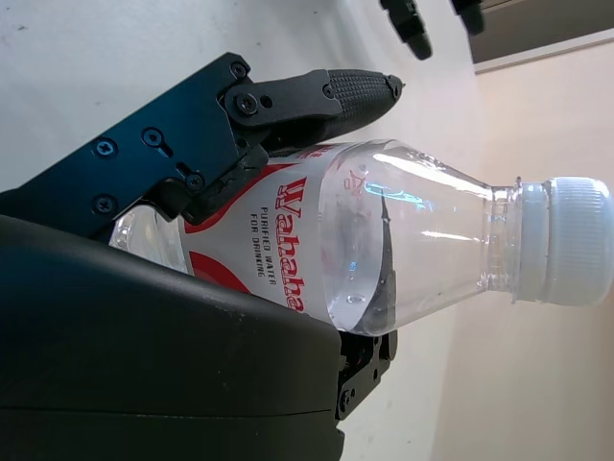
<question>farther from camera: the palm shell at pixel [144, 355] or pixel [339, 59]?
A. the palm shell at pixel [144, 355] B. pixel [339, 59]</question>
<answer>B</answer>
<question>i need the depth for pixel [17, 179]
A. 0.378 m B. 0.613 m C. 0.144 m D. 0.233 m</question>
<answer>C</answer>
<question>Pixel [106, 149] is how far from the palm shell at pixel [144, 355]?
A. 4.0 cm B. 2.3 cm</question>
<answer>A</answer>
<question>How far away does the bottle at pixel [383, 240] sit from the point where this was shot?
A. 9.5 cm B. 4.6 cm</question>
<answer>A</answer>
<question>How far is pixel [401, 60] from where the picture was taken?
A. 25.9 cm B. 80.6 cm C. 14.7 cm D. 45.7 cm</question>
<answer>D</answer>
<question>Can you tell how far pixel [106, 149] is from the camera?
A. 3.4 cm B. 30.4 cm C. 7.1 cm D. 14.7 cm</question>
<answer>C</answer>
